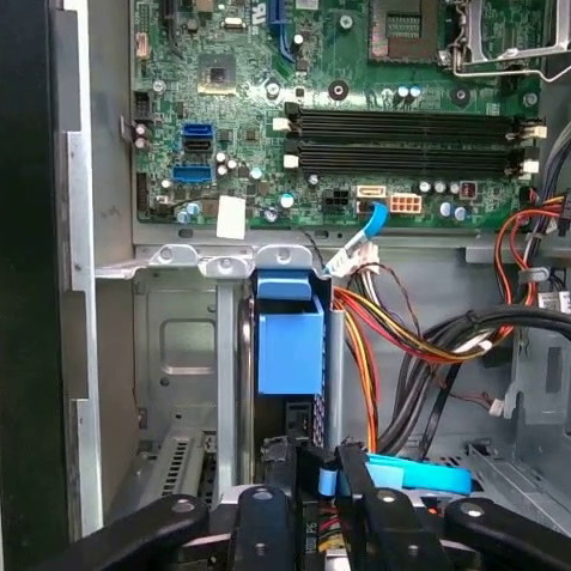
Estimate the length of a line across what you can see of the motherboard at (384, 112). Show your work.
Real size ≈ 24.9 cm
Edges: (133, 111), (536, 113)
Apparent size = sqrt((536 - 133)^2 + (113 - 111)^2) = 403 px
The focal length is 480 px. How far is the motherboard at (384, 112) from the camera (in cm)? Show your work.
Distance = focal length * real size / apparent size = 480 * 24.9 / 403 = 29.7 cm
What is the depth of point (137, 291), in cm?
30.9
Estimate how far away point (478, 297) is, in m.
0.320
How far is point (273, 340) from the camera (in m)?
0.155
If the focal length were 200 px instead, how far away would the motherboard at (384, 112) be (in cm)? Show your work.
Distance = focal length * real size / apparent size = 200 * 24.9 / 403 = 12.4 cm
